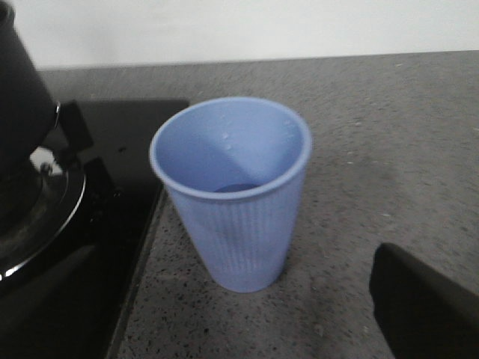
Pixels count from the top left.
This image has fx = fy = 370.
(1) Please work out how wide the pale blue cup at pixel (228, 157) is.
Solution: About 3.0in
